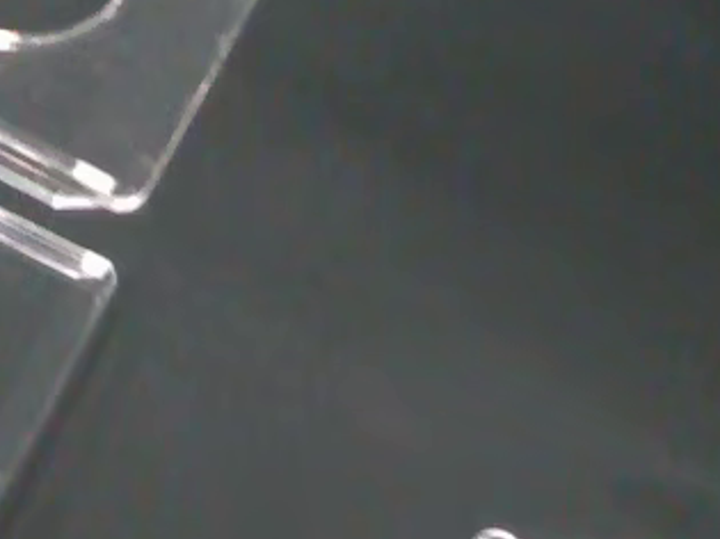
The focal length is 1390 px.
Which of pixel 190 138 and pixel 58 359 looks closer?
pixel 58 359

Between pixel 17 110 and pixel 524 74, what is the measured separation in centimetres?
31.1

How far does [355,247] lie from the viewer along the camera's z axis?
45.1cm

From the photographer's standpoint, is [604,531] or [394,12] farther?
[394,12]

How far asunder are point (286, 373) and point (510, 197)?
11.2 centimetres

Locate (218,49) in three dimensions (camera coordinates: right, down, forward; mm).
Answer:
(-25, -38, 243)

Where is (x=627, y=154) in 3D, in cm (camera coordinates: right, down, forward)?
(9.8, -4.2, 51.1)

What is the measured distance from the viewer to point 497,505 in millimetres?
428

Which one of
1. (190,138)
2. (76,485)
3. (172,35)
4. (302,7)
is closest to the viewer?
(172,35)

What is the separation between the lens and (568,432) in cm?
44.9

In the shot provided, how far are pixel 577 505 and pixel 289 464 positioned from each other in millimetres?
95

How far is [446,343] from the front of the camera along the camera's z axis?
1.467 ft

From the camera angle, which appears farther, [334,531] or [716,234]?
[716,234]

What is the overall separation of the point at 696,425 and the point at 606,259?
0.065 m

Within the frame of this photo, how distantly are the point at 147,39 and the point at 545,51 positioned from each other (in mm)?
304

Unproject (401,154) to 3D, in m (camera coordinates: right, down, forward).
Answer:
(0.014, -0.039, 0.474)

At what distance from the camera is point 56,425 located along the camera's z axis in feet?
1.275

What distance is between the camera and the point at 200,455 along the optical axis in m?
0.400

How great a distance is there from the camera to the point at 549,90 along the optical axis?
51.2cm

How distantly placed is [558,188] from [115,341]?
173 mm

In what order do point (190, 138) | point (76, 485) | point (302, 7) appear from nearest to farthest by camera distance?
point (76, 485), point (190, 138), point (302, 7)

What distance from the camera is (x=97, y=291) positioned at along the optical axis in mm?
411

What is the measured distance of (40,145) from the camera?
22.5cm
